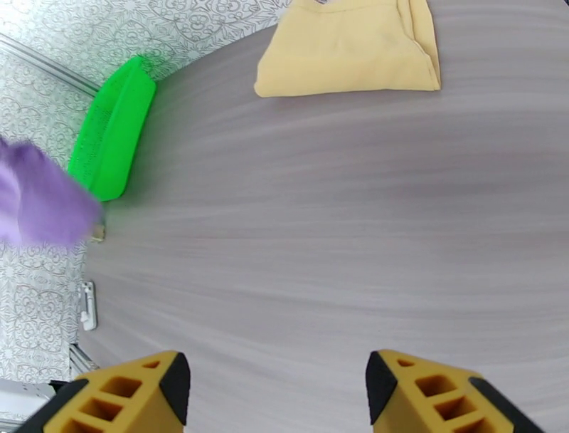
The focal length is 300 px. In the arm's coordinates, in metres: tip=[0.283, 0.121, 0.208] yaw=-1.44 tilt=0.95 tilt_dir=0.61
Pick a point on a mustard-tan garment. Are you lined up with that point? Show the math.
Mustard-tan garment: pixel (351, 45)
Spot straight below the gripper: (400, 331)
Offset right in the picture: about 0.003 m
Offset up in the picture: about 0.308 m
Picture right, in the arm's axes = (cos(yaw), sin(yaw)) = (cos(-1.44), sin(-1.44)) = (0.130, -0.991)
Picture up, in the arm's axes = (-sin(yaw), cos(yaw)) = (0.991, 0.130)
Move = offset right * picture right + offset up * picture up = 0.003 * (0.130, -0.991) + 0.308 * (0.991, 0.130) = (0.306, 0.037) m
New position = tip + move = (0.283, 0.121) + (0.306, 0.037) = (0.589, 0.158) m
Distance to move = sqrt(0.306^2 + 0.037^2) = 0.308 m
Lined up (within 0.02 m)? 0.308 >= 0.02, so no
